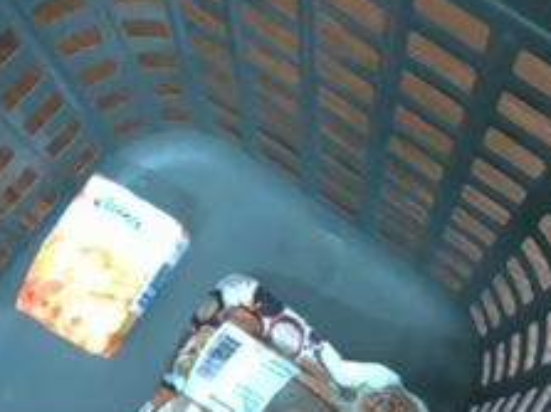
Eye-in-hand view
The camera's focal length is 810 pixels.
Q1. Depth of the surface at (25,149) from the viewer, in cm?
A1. 39.3

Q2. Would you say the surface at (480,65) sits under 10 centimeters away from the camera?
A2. no

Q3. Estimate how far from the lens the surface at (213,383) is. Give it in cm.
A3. 38.2

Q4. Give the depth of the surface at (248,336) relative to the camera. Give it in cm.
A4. 38.9

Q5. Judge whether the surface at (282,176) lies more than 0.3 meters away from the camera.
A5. yes

